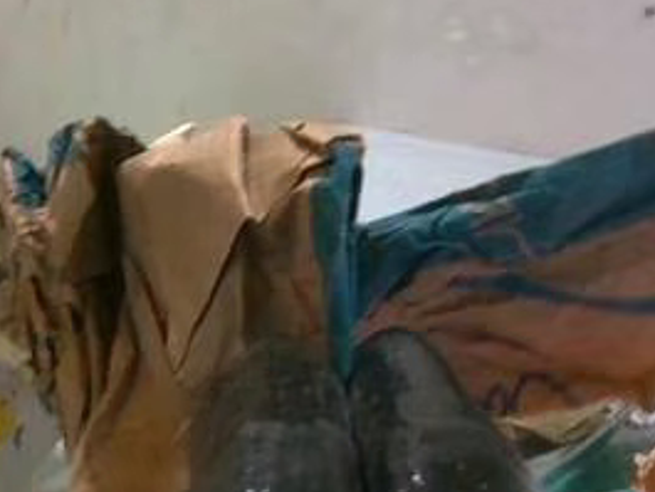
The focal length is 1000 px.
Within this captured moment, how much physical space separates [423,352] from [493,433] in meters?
0.024

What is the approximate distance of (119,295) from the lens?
4.86 inches

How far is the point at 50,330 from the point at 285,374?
0.047 meters

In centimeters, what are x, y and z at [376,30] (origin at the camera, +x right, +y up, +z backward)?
(4.1, 18.3, -88.0)

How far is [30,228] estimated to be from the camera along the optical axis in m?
0.126

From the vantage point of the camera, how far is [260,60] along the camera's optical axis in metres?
0.922

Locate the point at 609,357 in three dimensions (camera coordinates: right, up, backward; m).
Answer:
(0.036, -0.015, -0.131)

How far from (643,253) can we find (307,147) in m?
0.043

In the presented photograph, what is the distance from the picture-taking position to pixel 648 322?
0.129 m

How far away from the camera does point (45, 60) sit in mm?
1033

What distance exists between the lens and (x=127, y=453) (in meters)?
0.122

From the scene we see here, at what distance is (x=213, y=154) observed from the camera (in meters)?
0.111

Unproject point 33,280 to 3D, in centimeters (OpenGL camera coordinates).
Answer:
(-3.8, -0.4, -12.6)

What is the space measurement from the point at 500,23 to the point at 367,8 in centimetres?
11.5

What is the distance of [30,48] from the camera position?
1.040 metres

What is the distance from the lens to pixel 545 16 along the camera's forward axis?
0.838m
